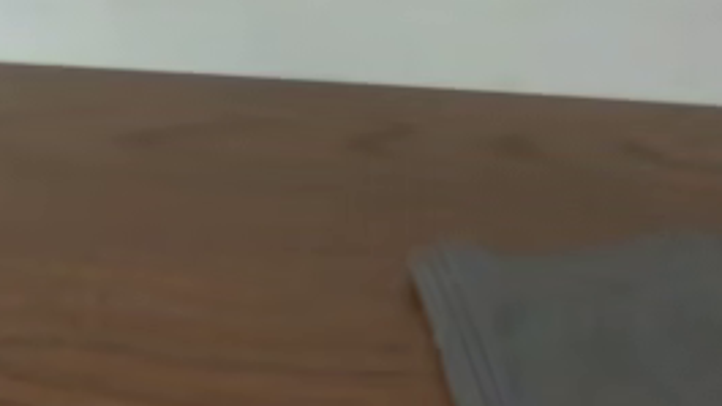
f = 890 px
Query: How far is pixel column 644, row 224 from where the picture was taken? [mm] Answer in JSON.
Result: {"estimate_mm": 479}
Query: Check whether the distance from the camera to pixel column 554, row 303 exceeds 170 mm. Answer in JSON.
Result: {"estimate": true}
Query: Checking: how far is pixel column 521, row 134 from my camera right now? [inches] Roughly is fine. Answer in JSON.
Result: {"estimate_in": 22}
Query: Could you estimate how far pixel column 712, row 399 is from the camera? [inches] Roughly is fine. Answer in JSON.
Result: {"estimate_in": 14}
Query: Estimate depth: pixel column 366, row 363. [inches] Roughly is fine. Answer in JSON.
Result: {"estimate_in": 14}
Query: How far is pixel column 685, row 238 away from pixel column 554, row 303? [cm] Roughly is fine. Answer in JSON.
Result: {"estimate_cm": 10}
